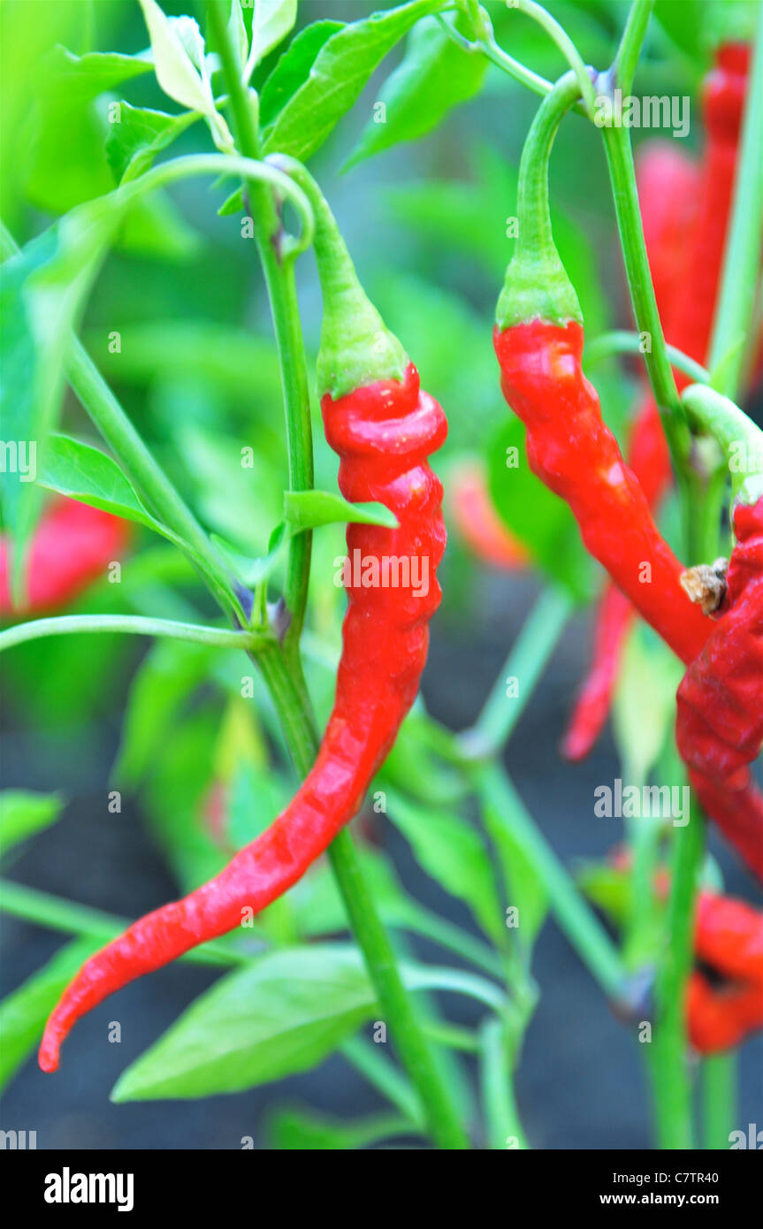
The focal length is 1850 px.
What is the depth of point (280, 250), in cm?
26.4
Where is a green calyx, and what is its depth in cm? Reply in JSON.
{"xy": [535, 227], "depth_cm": 27.0}
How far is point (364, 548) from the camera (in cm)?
27.5
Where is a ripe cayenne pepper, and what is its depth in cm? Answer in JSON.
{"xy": [371, 633], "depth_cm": 28.1}
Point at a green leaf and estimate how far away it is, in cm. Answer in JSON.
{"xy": [257, 1026], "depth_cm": 33.4}
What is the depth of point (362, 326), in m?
0.266
